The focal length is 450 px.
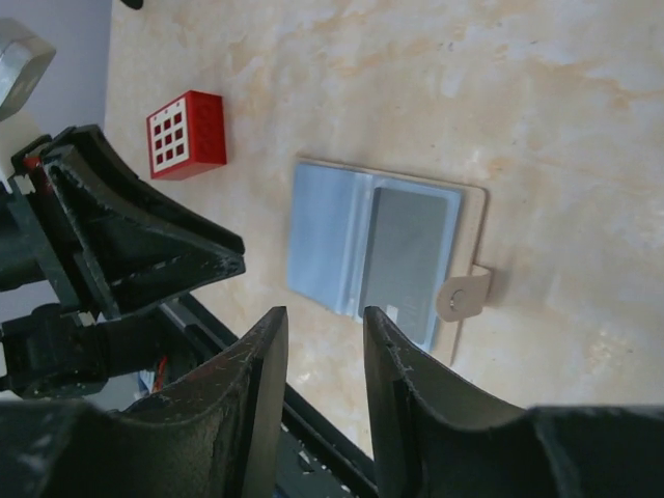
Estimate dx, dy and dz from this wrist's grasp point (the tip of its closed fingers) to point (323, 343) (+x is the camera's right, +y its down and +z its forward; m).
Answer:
(-0.004, 0.049, 0.186)

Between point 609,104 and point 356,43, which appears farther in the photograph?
point 356,43

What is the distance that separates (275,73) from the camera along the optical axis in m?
0.356

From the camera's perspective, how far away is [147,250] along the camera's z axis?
263 mm

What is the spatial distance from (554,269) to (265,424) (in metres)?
0.167

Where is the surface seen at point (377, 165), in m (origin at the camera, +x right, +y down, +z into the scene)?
(0.029, -0.053, 0.288)

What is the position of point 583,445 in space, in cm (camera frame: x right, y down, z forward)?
(1.8, 1.4, 3.1)

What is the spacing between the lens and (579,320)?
20.6 centimetres

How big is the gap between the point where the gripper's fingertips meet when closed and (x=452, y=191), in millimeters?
130

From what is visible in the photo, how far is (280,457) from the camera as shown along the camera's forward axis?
1.242ft

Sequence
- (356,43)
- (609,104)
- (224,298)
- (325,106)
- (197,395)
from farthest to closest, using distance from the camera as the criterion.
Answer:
(224,298), (325,106), (356,43), (609,104), (197,395)

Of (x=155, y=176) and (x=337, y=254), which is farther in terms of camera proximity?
(x=155, y=176)

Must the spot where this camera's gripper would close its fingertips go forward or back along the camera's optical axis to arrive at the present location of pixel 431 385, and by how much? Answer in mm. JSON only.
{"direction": "back", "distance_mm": 66}

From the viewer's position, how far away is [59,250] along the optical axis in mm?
237

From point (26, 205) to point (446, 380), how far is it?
0.744 ft

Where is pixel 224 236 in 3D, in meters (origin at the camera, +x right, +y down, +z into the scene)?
(-0.070, -0.008, 0.294)

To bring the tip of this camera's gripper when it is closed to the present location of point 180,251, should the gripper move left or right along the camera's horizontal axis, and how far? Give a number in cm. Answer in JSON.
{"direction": "left", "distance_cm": 8.9}

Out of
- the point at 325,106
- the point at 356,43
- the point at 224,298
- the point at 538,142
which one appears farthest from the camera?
the point at 224,298

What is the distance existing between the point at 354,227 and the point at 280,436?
0.198 m

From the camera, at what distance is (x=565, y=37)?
0.204 metres

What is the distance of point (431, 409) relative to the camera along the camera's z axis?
6.6 centimetres

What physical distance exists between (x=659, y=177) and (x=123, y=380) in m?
0.593

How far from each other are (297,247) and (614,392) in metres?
0.221

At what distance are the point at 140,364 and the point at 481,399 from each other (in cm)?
49.5

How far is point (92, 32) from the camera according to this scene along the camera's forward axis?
626 mm

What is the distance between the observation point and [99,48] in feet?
2.090

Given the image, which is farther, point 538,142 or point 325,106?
point 325,106
